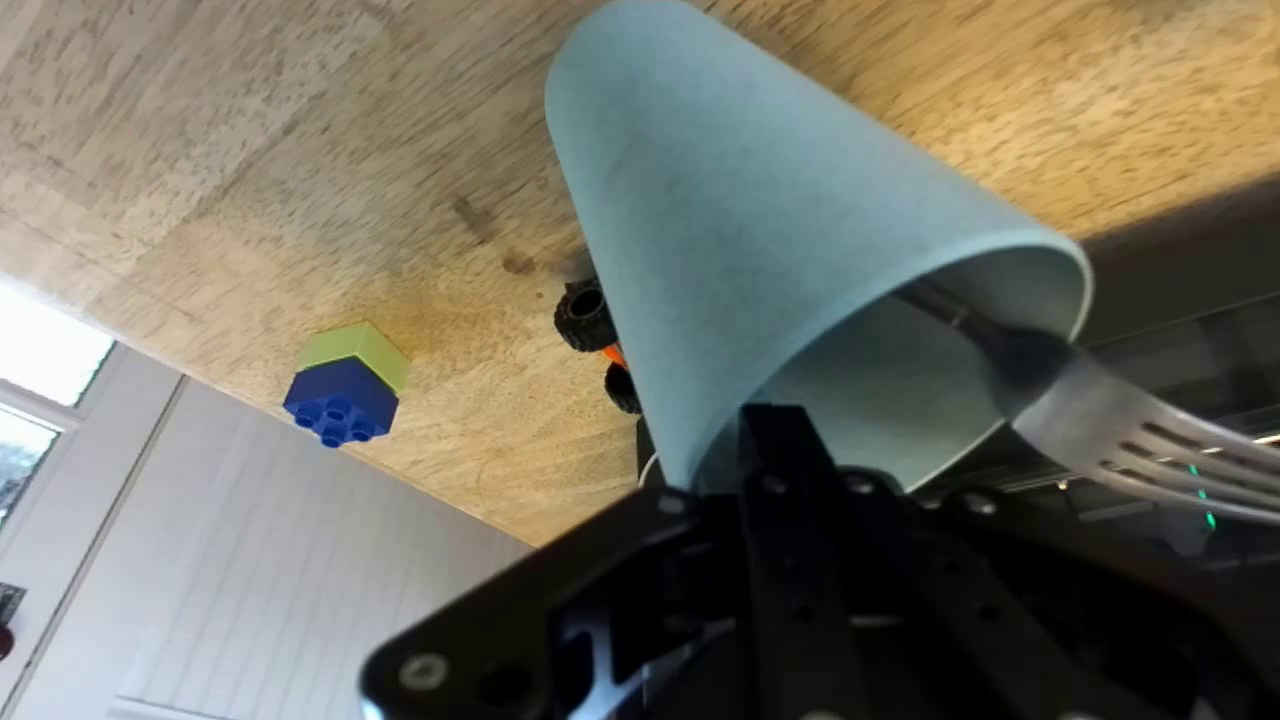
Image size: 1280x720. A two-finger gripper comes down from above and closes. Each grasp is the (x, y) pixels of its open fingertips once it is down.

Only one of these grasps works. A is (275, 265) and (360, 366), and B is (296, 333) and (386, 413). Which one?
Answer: B

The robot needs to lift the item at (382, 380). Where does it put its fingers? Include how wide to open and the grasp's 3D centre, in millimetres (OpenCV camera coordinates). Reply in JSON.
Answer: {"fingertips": [[289, 369], [419, 385]], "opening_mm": 59, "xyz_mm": [-136, 6, 344]}

